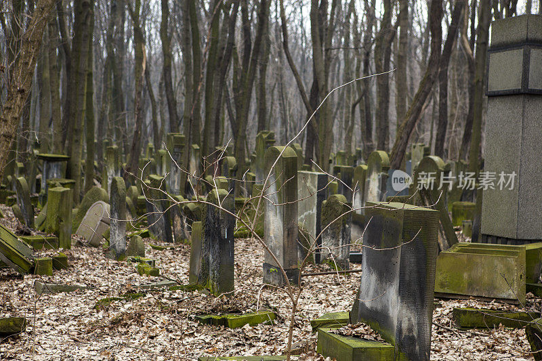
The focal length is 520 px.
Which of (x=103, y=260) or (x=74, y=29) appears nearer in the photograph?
(x=103, y=260)

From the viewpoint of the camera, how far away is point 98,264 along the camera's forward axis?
298 inches

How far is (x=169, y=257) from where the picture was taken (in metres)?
8.55

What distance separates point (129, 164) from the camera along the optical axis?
14.1 m

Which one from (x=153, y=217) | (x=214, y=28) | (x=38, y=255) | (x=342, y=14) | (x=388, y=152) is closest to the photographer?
(x=38, y=255)

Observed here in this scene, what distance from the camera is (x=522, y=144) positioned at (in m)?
6.50

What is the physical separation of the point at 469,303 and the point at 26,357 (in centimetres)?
435

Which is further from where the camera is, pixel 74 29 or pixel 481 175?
pixel 74 29

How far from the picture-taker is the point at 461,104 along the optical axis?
67.4 ft

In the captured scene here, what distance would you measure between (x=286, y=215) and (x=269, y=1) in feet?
35.4

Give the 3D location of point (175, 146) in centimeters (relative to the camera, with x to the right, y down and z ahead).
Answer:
(-223, -80, 1216)

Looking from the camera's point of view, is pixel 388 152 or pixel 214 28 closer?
pixel 214 28

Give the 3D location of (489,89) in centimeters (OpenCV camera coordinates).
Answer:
(286, -120, 677)

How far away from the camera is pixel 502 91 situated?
21.7 feet

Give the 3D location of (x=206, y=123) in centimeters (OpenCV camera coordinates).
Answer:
(-163, -144, 1308)

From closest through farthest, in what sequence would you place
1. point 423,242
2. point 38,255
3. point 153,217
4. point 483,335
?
point 423,242 < point 483,335 < point 38,255 < point 153,217

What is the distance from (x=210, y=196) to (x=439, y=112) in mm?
11528

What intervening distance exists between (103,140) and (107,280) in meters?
18.3

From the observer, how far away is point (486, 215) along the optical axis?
6844 millimetres

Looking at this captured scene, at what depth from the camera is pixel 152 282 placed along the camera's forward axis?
21.8ft

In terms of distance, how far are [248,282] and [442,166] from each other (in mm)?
5279

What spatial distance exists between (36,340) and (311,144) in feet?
40.3

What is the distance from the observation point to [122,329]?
5.10 m
